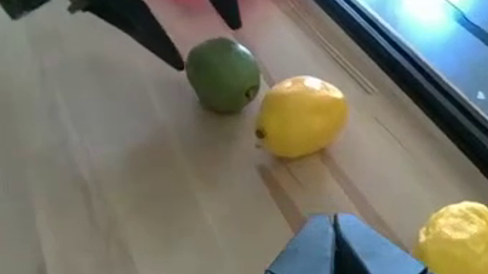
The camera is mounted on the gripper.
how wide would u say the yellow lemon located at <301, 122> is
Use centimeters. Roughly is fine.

Around 5 cm across.

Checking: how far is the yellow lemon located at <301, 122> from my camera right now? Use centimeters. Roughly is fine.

Roughly 29 cm from the viewpoint.

